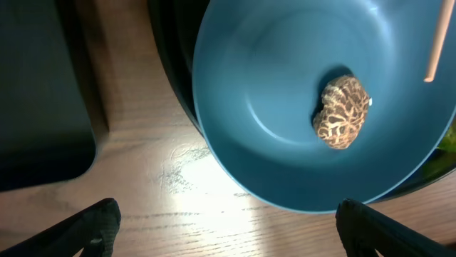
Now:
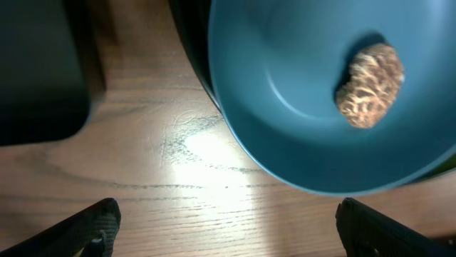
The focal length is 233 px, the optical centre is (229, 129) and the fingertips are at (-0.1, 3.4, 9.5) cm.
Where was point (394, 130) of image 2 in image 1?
[368, 149]
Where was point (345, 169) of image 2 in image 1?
[327, 188]
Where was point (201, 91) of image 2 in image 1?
[192, 125]
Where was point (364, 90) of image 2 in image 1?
[335, 116]
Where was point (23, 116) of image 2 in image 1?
[37, 159]
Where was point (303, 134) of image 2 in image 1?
[287, 158]
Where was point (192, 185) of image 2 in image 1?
[190, 212]
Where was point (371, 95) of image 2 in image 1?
[342, 120]
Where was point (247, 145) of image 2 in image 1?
[234, 173]
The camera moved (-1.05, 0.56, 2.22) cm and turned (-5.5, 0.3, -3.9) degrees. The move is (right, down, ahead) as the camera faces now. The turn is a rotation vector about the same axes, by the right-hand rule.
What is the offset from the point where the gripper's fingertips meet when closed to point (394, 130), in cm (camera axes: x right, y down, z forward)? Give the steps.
Match in image 1: (368, 149)
Lens distortion: small
Corrected for the turn = (368, 149) rotated by (5.5, -0.3, 3.9) degrees = (365, 136)
Parallax in x = 365 − 394 = -29 px
Pixels from centre = 365 − 229 = 136 px
Depth = (focal length × move right − pixels from centre × move ahead) / parallax = (233 × (-1.05) − 136 × 2.22) / (-29) = (-244.65 − 301.92) / (-29) = -546.57 / (-29) = 18.8 cm
Right of the camera ≈ 13.5 cm
Down from the camera ≈ 0.2 cm
Offset = (right, down, depth) − fingertips = (13.5, 0.2, 18.8) − (-0.1, 3.4, 9.5) = (13.6, -3.2, 9.3) cm
Between the fingers? no
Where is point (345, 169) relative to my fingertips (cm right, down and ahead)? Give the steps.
Match in image 1: (327, 188)
Lens distortion: small
Corrected for the turn = (327, 188) rotated by (5.5, -0.3, 3.9) degrees = (320, 171)
Parallax in x = 320 − 345 = -25 px
Pixels from centre = 320 − 229 = 91 px
Depth = (focal length × move right − pixels from centre × move ahead) / parallax = (233 × (-1.05) − 91 × 2.22) / (-25) = (-244.65 − 202.02) / (-25) = -446.67 / (-25) = 17.9 cm
Right of the camera = (x − centre x) × depth / focal length = (345 − 229) × 17.9 / 233 = 8.9 cm
Down from the camera = (y − centre y) × depth / focal length = (169 − 129) × 17.9 / 233 = 3.1 cm
Offset = (right, down, depth) − fingertips = (8.9, 3.1, 17.9) − (-0.1, 3.4, 9.5) = (9.0, -0.3, 8.4) cm
Between the fingers? no
